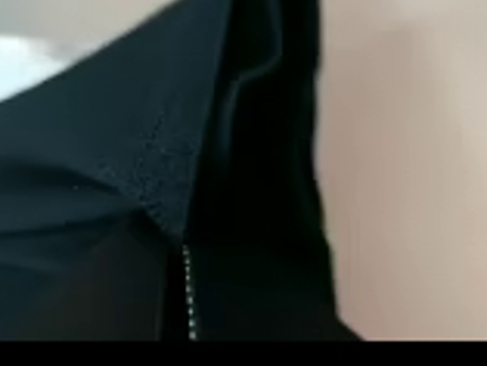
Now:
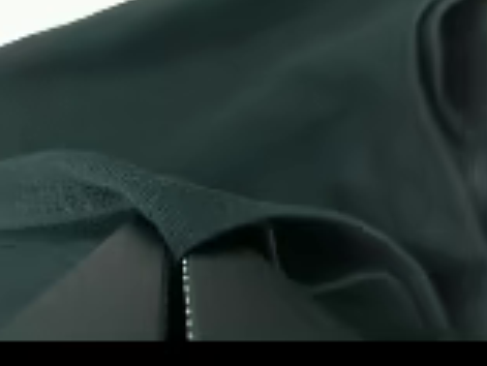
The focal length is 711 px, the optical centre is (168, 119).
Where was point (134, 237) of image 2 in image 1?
on the gripper
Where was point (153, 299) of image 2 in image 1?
on the gripper
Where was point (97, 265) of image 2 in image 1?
on the gripper
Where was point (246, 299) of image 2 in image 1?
on the gripper
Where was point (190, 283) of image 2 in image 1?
on the gripper
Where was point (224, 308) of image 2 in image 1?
on the gripper
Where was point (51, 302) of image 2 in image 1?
on the gripper
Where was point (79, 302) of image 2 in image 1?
on the gripper
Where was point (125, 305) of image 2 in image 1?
on the gripper
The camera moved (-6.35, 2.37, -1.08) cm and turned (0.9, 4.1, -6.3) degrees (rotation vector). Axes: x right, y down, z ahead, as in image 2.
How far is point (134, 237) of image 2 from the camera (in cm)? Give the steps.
In image 1: it moves with the camera, so can't triangulate
Estimated depth ≈ 13.7 cm
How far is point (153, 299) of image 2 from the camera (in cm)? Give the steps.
In image 1: it moves with the camera, so can't triangulate
Estimated depth ≈ 11.2 cm
